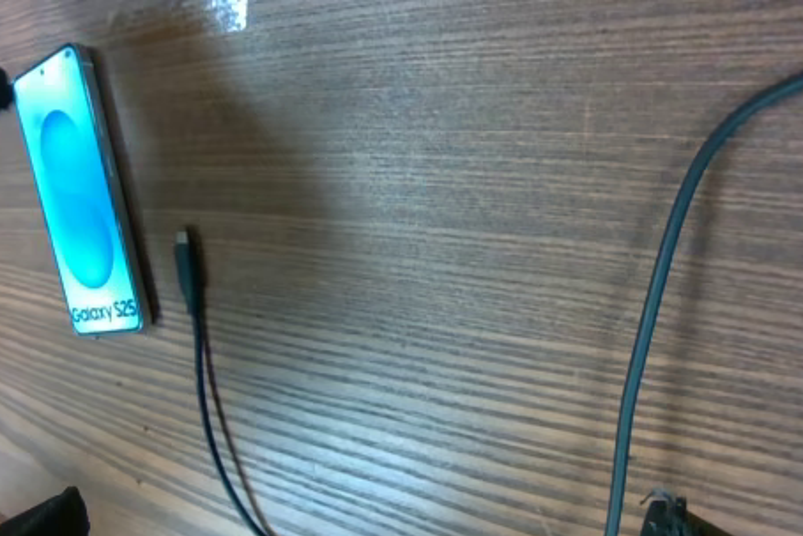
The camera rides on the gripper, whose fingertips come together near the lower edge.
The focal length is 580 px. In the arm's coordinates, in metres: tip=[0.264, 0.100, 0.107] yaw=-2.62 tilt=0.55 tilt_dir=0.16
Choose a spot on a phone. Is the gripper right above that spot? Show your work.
Phone: at (57, 87)
Where the gripper would land: (542, 347)
Error right in the picture ≈ -0.247 m
Error up in the picture ≈ 0.100 m
Picture right, in the arm's axes = (cos(yaw), sin(yaw)) = (cos(-2.62), sin(-2.62)) = (-0.867, -0.498)
Picture up, in the arm's axes = (-sin(yaw), cos(yaw)) = (0.498, -0.867)
Move = error right · picture right + error up · picture up = -0.247 · (-0.867, -0.498) + 0.100 · (0.498, -0.867) = (0.264, 0.036) m
Target = tip + move = (0.264, 0.100) + (0.264, 0.036) = (0.528, 0.136) m
Length of the move = √(0.264² + 0.036²) = 0.266 m
Lined up (within 0.02 m)? 0.266 ≥ 0.02, so no
